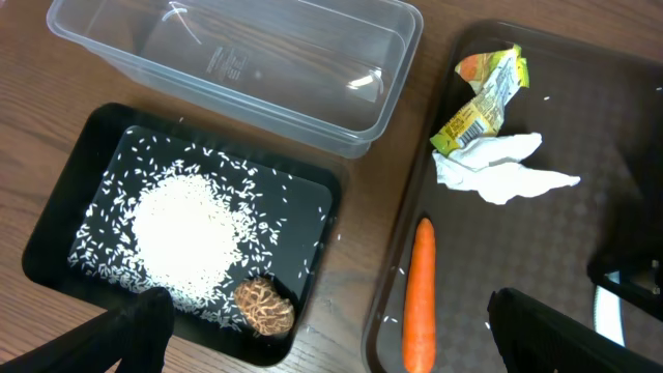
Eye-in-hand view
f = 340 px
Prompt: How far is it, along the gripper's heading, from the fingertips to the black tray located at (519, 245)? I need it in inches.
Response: approx. 8.3 inches

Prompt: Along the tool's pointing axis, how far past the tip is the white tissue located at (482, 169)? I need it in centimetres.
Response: approx. 23.0 centimetres

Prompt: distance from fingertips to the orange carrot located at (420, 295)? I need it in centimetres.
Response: approx. 24.4 centimetres

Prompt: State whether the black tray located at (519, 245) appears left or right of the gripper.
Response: right

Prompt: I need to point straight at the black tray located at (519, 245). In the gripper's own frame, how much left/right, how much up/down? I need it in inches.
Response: right: 7.4 inches; down: 5.2 inches

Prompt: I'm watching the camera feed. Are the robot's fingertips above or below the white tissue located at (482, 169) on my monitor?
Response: below

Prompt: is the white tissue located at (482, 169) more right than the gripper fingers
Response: yes

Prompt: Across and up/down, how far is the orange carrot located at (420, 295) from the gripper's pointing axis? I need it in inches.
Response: right: 3.2 inches; down: 6.2 inches

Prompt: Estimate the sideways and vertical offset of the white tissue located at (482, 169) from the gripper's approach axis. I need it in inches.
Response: right: 5.7 inches; down: 2.2 inches

